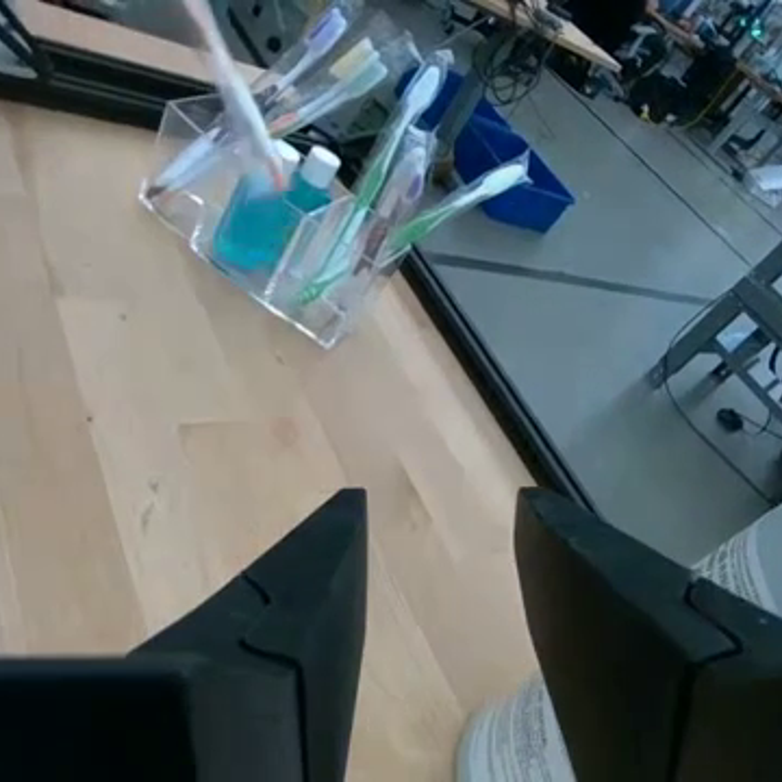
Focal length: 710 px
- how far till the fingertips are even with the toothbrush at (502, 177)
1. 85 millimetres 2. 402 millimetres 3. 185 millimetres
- 2
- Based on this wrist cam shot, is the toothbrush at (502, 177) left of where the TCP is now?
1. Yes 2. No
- 2
